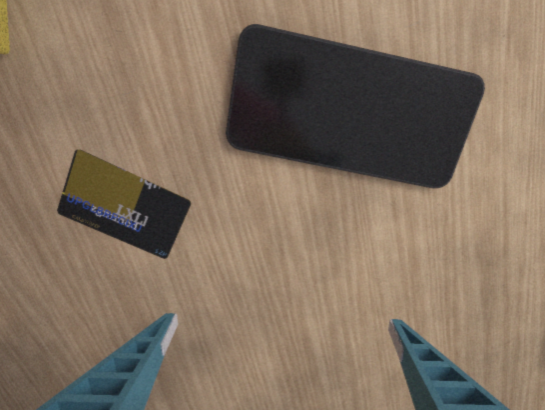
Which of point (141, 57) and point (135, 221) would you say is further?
point (135, 221)

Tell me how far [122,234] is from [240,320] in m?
0.117

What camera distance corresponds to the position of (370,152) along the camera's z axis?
9.14 inches

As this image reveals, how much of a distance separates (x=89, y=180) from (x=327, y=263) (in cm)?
18.6

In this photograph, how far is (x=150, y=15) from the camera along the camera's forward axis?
218 millimetres

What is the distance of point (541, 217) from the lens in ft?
0.827

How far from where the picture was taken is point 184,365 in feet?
1.012

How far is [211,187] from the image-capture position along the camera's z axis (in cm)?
25.3

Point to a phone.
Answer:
(349, 107)

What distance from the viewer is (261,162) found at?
245 mm

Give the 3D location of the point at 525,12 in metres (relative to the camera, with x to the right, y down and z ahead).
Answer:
(0.156, -0.118, 0.209)

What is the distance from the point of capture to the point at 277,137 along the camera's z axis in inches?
9.10

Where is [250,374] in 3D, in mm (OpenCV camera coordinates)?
(-20, 153, 310)

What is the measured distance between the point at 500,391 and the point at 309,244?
0.236 metres

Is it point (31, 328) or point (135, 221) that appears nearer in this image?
point (135, 221)

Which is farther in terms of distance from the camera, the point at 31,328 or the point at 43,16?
the point at 31,328

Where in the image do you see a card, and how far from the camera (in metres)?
(122, 204), 0.258 metres

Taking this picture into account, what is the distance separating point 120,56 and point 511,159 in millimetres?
273

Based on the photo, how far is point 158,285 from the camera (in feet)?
0.924
